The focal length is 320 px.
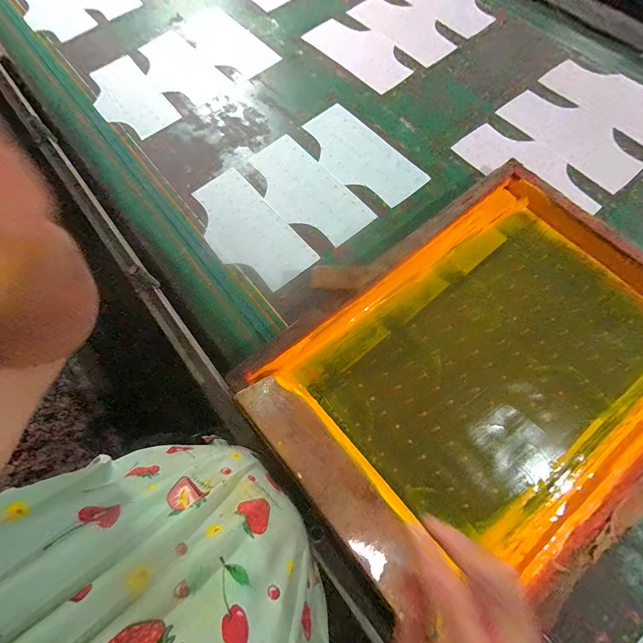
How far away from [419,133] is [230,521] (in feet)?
2.696

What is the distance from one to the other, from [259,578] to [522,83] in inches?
43.26

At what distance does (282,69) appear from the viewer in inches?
33.64

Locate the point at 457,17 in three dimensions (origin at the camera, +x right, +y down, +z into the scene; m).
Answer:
(0.372, -0.830, 0.863)

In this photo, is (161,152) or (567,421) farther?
(161,152)

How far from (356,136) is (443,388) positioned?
0.590m

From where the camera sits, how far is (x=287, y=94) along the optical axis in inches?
31.24

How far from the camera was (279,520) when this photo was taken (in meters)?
0.374

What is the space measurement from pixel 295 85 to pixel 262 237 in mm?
457

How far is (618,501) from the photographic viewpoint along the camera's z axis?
0.430m

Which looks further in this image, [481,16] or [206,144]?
[481,16]

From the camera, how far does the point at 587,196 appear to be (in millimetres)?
641

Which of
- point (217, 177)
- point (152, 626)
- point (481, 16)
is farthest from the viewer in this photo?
point (481, 16)

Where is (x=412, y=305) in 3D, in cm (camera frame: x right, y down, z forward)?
(16.8, -2.9, 58.5)

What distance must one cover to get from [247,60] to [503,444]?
128.8 cm

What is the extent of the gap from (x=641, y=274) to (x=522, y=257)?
0.626ft

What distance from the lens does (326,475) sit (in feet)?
1.461

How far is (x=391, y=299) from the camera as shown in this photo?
23.23 inches

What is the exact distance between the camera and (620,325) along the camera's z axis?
1.833 feet

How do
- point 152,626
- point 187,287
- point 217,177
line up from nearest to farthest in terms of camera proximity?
point 152,626 < point 187,287 < point 217,177

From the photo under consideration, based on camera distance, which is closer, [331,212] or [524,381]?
[524,381]

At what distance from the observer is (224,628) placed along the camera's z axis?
245 millimetres

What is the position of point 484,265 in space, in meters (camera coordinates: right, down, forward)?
(0.313, -0.107, 0.607)
